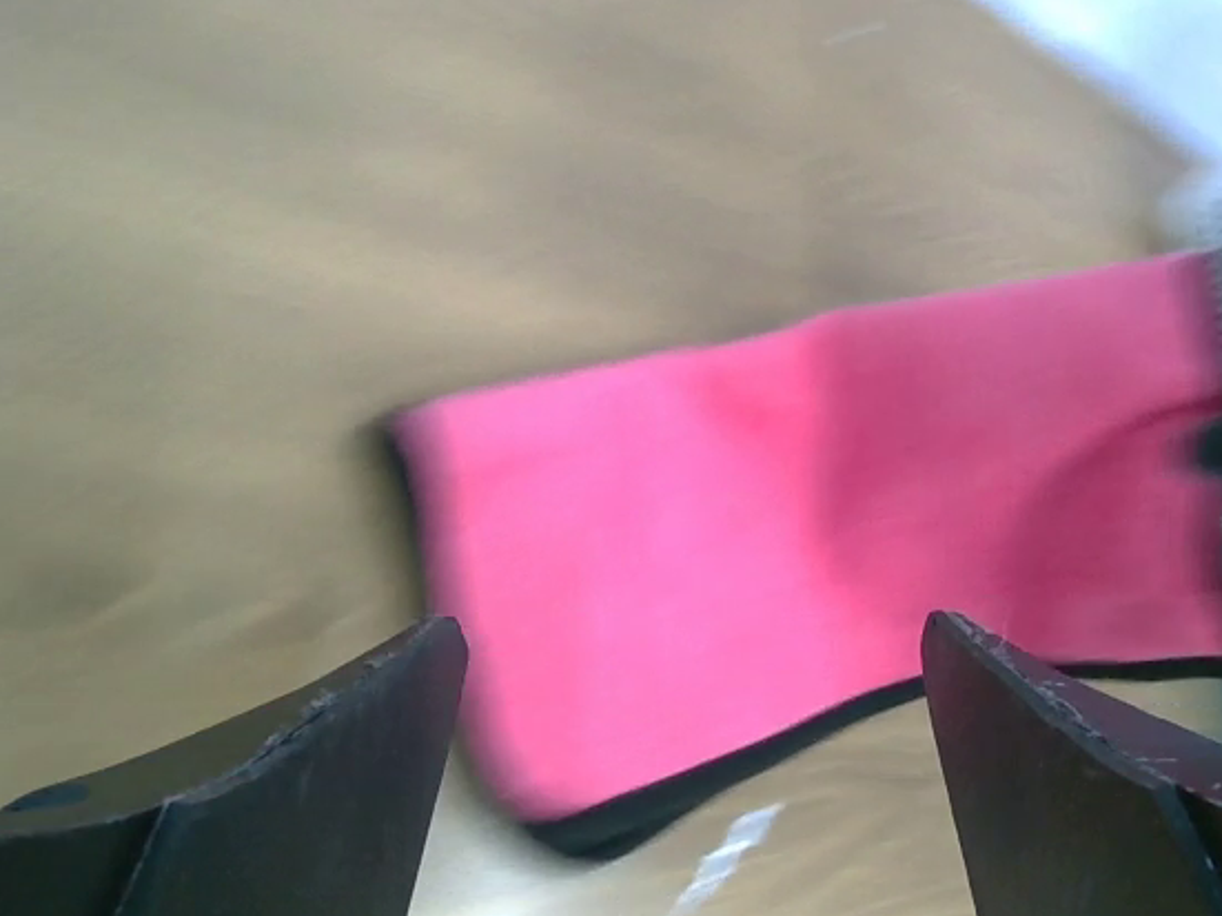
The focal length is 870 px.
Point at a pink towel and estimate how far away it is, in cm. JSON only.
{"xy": [695, 548], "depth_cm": 30.1}
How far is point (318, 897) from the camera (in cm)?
9.4
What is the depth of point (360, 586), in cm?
23.6
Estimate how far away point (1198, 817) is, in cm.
6.9
